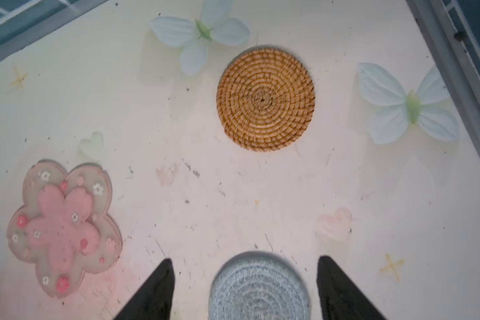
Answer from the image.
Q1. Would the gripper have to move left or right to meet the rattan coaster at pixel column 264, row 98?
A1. right

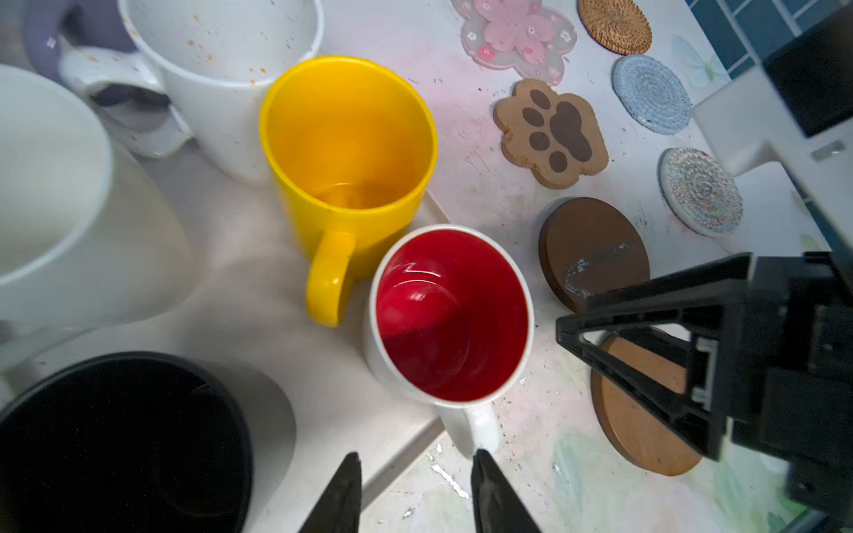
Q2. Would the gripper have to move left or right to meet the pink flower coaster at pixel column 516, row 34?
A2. right

